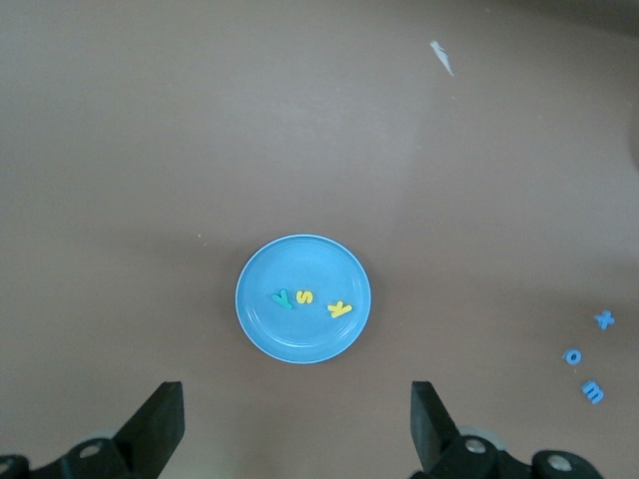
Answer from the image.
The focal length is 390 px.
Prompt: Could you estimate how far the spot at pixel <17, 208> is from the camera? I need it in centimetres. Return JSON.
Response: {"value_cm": 54.3}

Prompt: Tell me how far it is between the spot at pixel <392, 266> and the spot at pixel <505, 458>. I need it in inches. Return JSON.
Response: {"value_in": 19.4}

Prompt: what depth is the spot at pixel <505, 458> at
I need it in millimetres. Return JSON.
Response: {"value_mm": 102}

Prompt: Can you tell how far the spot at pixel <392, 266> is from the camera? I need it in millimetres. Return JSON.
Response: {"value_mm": 591}

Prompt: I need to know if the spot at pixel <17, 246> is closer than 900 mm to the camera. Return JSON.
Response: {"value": true}

